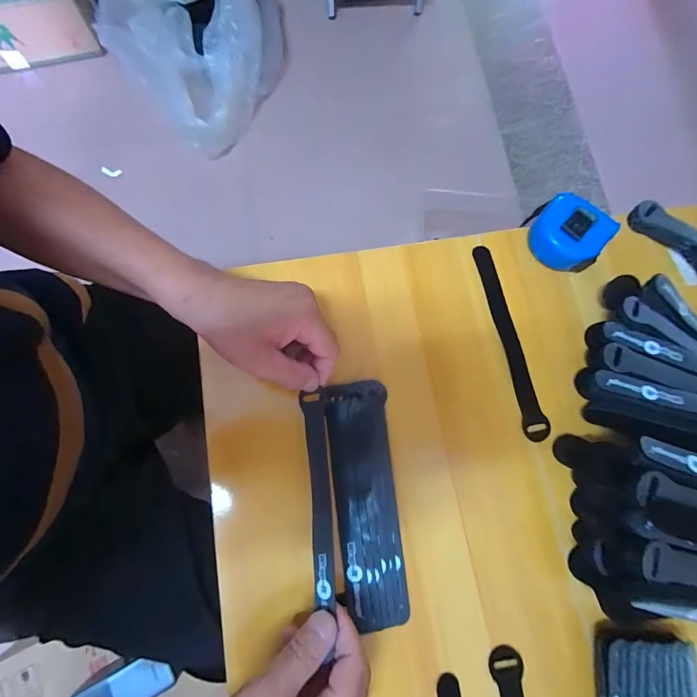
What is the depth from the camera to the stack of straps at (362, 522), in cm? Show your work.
Opposite edges: (353, 382), (381, 631)
Actual size across the line of sight: about 22.2 cm
Apparent size = sqrt((381 - 353)^2 + (631 - 382)^2) = 251 px
Focal length: about 360 px
Depth = focal length * actual size / apparent size = 360 * 22.2 / 251 = 31.8 cm
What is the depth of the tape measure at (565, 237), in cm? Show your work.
Opposite edges: (591, 203), (542, 265)
Actual size across the line of sight: about 8.0 cm
Apparent size = sqrt((591 - 542)^2 + (265 - 203)^2) = 79 px
Depth = focal length * actual size / apparent size = 360 * 8.0 / 79 = 36.5 cm
